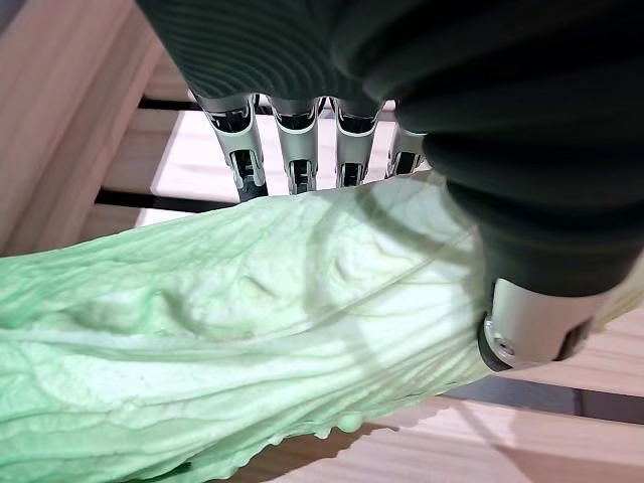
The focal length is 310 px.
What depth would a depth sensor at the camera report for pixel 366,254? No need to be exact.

Pixel 366,254 appears at a camera distance of 11 cm.

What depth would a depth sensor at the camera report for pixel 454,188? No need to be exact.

Pixel 454,188 appears at a camera distance of 7 cm.

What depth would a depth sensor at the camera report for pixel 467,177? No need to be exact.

Pixel 467,177 appears at a camera distance of 6 cm.

